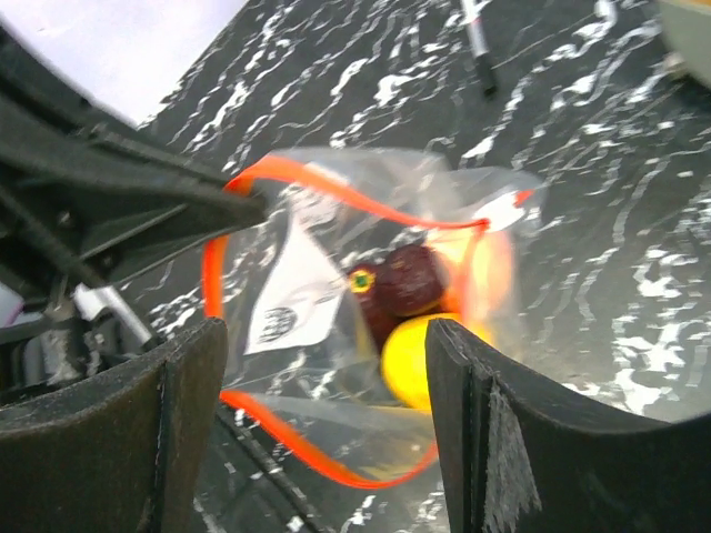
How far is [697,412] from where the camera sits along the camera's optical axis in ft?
1.118

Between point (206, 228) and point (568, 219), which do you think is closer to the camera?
point (206, 228)

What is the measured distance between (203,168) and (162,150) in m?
0.018

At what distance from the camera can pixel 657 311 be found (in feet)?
1.208

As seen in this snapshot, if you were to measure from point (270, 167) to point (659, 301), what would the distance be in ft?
1.068

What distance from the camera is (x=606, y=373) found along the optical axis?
0.366m

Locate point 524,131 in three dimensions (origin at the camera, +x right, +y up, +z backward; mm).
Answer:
(157, 125, -447)

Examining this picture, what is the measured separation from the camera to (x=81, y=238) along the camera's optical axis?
19.5 cm

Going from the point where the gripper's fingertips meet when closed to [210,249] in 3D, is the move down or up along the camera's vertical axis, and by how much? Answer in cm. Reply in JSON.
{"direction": "up", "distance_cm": 2.7}

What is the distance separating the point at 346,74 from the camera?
0.531 meters

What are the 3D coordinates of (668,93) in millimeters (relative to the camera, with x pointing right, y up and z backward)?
(272, 150, -418)

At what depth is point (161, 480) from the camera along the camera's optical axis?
0.309ft

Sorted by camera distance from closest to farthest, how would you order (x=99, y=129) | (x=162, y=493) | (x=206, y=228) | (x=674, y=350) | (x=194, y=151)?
1. (x=162, y=493)
2. (x=99, y=129)
3. (x=206, y=228)
4. (x=674, y=350)
5. (x=194, y=151)

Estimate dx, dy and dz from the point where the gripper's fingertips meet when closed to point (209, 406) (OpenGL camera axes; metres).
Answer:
(-0.030, -0.019, 0.019)

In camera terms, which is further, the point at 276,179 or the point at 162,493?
the point at 276,179

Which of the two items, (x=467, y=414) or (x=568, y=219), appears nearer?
(x=467, y=414)

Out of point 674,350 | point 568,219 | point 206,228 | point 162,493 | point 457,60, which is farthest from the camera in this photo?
point 457,60

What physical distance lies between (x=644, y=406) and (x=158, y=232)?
0.351 meters

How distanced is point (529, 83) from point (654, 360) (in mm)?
272

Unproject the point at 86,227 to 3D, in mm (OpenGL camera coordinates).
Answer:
(-110, 16, -196)

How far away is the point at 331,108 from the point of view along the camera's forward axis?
52.3 centimetres

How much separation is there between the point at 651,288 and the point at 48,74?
407 mm

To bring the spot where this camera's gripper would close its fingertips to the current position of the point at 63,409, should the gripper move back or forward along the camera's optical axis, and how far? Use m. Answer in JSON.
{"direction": "back", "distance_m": 0.073}

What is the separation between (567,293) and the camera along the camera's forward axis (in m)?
0.392

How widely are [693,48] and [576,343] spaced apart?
0.241 m

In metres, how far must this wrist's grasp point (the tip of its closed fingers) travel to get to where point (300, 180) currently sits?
0.078

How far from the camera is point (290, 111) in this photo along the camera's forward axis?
21.20 inches
